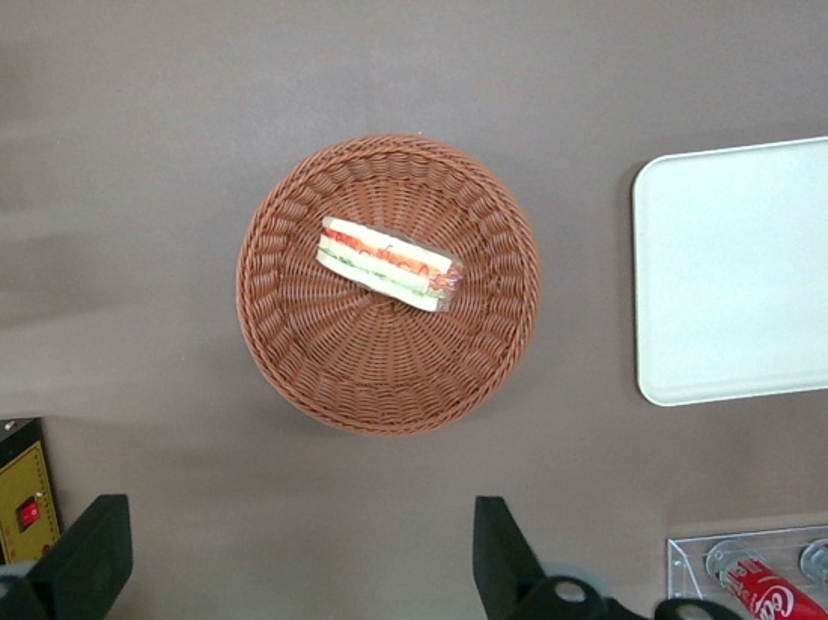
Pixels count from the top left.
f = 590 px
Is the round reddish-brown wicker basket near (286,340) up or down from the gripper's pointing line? Down.
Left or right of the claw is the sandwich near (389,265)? Right.
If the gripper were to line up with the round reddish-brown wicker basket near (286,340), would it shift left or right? Left.
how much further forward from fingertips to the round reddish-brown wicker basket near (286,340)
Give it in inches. Approximately 17.3 in.
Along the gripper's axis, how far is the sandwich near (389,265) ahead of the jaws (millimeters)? Approximately 362 mm.
